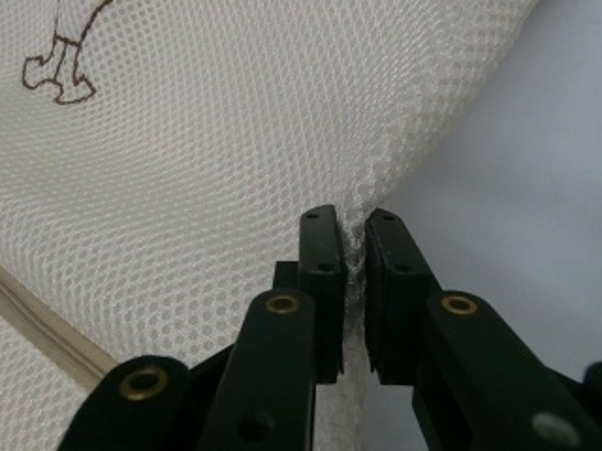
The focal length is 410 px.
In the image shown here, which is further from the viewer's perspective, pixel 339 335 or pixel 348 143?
pixel 348 143

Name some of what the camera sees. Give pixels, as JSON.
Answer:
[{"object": "mesh", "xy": [224, 141]}]

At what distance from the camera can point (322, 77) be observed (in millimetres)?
155

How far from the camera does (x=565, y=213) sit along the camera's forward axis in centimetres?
13.8

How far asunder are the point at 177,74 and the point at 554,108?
155mm

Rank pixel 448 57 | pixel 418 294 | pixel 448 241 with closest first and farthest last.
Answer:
pixel 418 294
pixel 448 57
pixel 448 241

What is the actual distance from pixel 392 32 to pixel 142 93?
0.112 meters

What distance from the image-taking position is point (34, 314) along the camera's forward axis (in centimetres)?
14.2

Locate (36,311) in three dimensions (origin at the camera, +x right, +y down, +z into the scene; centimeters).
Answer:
(-9.1, 3.0, 14.3)

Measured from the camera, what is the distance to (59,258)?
0.144 m

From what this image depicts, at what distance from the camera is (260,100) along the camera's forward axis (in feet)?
0.541

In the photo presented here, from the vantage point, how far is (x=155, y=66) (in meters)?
0.184

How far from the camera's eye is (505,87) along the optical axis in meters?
0.159

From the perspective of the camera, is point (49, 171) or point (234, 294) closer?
point (234, 294)

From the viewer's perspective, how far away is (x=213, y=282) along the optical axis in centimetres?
11.8

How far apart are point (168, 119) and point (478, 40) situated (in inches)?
4.95

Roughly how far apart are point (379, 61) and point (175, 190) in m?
0.090

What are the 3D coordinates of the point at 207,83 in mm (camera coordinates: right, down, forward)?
(-40, -61, 176)
